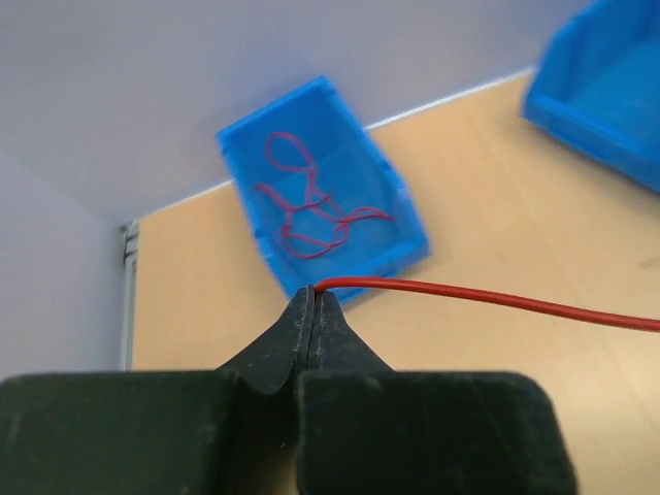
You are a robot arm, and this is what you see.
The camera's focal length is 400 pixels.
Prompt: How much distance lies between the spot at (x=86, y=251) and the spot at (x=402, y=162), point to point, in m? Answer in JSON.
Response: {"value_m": 0.458}

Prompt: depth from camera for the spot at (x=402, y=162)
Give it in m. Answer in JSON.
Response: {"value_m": 0.530}

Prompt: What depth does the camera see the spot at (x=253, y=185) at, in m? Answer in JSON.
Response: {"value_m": 0.491}

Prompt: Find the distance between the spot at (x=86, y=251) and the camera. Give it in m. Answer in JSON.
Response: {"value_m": 0.566}

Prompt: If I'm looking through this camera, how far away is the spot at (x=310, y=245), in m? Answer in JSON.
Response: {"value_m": 0.500}

